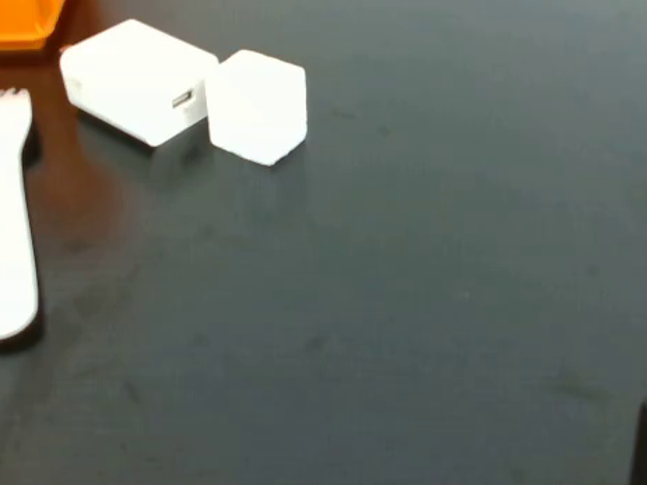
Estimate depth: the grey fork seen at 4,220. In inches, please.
12.7 inches
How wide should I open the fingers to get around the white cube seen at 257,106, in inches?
1.7 inches
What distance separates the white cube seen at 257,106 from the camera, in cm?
34.9 centimeters
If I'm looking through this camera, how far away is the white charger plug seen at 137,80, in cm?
36.4 centimeters
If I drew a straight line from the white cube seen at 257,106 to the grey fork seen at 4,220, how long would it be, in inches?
4.2 inches
